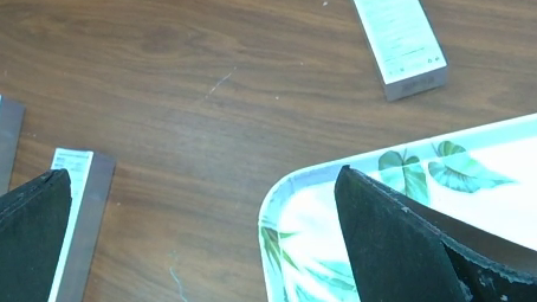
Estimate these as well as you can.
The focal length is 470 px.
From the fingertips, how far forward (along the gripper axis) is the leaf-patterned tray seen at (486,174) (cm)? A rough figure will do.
I'd say 10 cm.

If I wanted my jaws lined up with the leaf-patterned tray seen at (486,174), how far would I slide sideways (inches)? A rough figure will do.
Roughly 8 in to the right.

